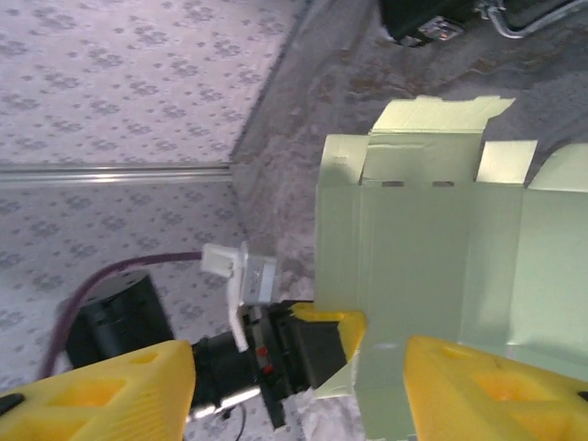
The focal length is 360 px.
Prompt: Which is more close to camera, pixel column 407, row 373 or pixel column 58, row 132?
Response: Pixel column 407, row 373

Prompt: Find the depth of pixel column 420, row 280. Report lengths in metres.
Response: 0.307 m

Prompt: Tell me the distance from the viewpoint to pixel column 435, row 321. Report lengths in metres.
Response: 0.317 m

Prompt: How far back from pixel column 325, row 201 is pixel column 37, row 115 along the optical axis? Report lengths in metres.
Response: 0.368 m

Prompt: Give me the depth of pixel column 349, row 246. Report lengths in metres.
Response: 0.291 m

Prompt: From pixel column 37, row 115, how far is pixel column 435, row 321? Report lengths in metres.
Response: 0.737 m

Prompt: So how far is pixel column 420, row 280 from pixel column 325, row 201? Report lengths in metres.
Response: 0.110 m

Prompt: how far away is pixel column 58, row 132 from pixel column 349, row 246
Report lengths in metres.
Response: 0.684 m

